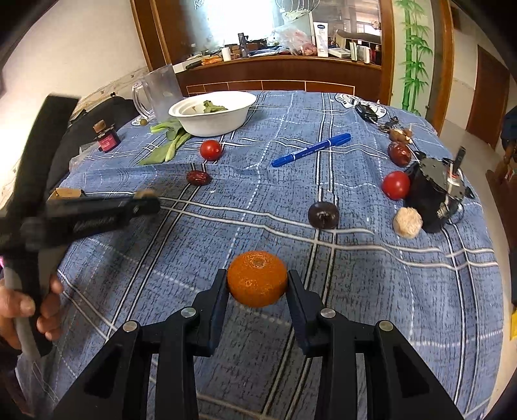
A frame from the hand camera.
What distance is there between the white bowl seen at (x=239, y=113) and the dark round fruit seen at (x=323, y=214)? I need it in centimetres. A rough figure will do. Spell it out.
Twenty-two centimetres
How much jaw opening does the dark round fruit require? I need it in centimetres. A rough figure will do. Spell it out.
Three centimetres
How far is the pale fuzzy ball from me, looking through this camera? I need it in centimetres. A rough figure will do. Spell it out.
Fourteen centimetres
As seen in the photo, which lies farther from the camera: the white bowl or the dark round fruit?
The white bowl
